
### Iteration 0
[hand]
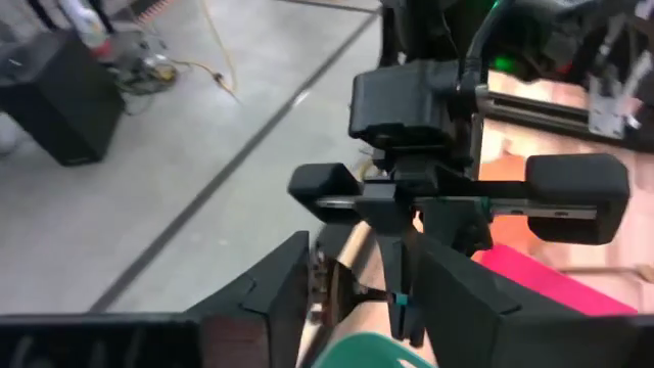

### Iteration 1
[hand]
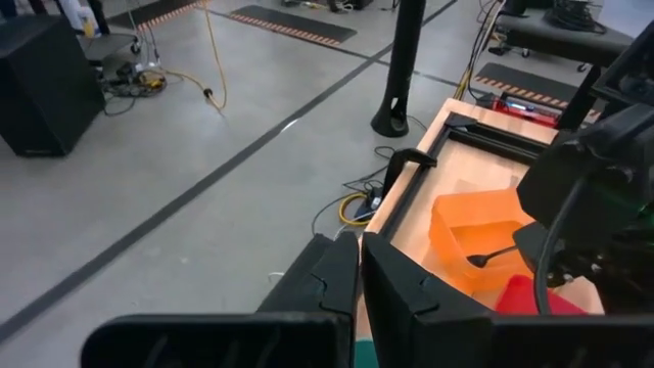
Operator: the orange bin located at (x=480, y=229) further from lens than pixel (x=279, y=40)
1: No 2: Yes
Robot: 1
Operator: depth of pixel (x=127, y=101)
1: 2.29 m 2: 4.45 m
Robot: 1
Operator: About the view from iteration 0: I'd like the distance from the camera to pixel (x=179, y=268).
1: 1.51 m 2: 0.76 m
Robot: 1
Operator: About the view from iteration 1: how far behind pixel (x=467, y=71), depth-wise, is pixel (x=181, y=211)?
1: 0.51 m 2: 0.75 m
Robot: 1
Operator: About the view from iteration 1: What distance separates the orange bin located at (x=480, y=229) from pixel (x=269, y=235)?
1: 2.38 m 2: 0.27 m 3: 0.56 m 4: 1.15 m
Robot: 4
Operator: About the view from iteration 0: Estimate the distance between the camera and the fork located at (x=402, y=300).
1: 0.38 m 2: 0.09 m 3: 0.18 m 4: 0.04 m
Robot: 3
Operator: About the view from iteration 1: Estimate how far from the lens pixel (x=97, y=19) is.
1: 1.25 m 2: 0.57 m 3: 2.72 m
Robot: 3
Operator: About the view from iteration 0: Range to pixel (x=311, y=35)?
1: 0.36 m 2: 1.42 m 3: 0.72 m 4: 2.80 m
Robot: 4
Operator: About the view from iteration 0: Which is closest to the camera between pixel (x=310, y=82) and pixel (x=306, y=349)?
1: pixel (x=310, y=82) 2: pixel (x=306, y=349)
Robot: 2
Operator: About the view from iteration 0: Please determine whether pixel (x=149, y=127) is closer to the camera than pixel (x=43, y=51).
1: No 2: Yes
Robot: 1
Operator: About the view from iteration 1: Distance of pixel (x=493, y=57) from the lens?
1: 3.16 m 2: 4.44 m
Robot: 1
